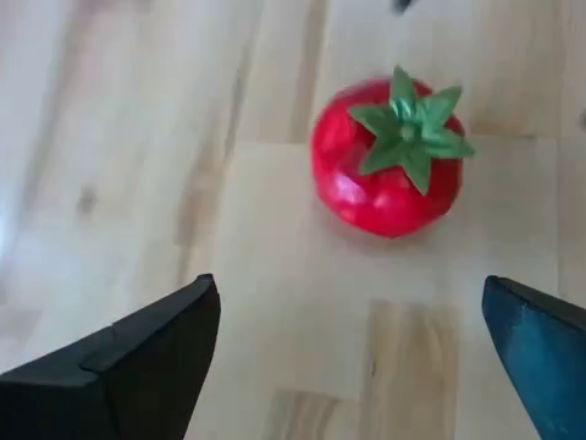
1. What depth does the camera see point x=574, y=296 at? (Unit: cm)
17.7
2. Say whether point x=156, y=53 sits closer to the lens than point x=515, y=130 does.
No
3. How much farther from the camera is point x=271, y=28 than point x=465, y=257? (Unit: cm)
5.8
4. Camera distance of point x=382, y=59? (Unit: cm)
22.9
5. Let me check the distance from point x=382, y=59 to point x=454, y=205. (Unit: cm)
9.7
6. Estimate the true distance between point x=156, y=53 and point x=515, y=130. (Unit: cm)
22.3
